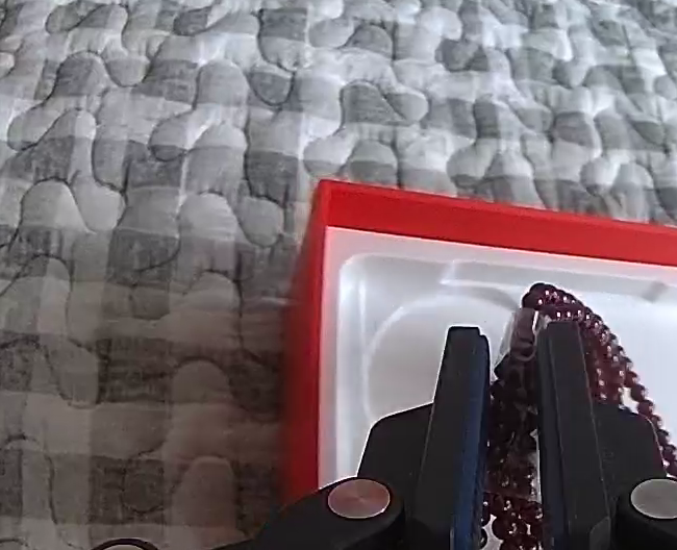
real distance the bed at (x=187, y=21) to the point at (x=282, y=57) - 3.6 cm
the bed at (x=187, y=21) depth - 24.7 cm
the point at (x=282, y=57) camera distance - 24.6 cm
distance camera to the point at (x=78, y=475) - 17.3 cm
